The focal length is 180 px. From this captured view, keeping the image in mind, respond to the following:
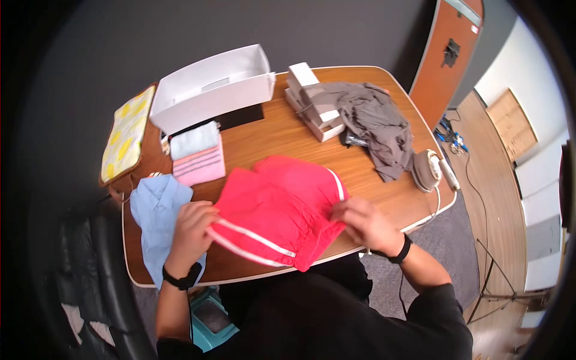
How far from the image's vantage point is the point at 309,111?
0.527 m

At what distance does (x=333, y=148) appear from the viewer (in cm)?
55.6

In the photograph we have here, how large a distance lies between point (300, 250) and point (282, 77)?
2.115 feet

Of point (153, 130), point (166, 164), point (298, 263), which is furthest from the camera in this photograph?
point (166, 164)

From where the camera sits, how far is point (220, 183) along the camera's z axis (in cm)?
51.5

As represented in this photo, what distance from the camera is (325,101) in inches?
19.78

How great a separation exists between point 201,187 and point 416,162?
0.685 metres

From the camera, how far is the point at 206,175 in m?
0.514

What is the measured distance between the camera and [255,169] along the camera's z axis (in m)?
0.498

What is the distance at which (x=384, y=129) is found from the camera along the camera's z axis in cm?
50.3

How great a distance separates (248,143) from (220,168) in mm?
120

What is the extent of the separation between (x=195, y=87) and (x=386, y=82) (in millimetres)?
815

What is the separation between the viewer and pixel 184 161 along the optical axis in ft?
1.700

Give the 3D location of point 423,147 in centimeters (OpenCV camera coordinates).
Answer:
(53.1, -15.7, 60.6)

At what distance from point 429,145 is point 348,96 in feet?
1.349

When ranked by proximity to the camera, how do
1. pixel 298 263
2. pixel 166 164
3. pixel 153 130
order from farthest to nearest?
pixel 166 164 → pixel 153 130 → pixel 298 263

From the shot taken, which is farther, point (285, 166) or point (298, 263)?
point (285, 166)

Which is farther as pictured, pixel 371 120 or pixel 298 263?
pixel 371 120

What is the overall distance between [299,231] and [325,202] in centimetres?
10.0

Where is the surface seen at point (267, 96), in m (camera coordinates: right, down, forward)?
(-0.079, -0.265, 0.498)

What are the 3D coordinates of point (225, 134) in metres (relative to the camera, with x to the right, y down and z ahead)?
(-0.235, -0.176, 0.587)

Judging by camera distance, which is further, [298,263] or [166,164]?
[166,164]

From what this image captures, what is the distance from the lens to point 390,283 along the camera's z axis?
1.010 meters
